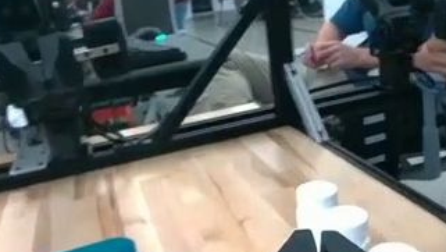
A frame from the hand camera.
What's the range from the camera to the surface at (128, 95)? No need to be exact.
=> The surface at (128, 95) appears at a camera distance of 47in.
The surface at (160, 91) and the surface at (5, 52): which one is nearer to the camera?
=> Of the surface at (160, 91) and the surface at (5, 52), the shallower in depth is the surface at (5, 52).
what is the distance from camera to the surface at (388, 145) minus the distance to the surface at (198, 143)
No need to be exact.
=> The distance from the camera to the surface at (388, 145) minus the distance to the surface at (198, 143) comes out to 6in.
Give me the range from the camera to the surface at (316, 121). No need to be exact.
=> Seen from the camera, the surface at (316, 121) lies at a depth of 31in.
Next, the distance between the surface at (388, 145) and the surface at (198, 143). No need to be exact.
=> The real-world distance between the surface at (388, 145) and the surface at (198, 143) is approximately 17in.
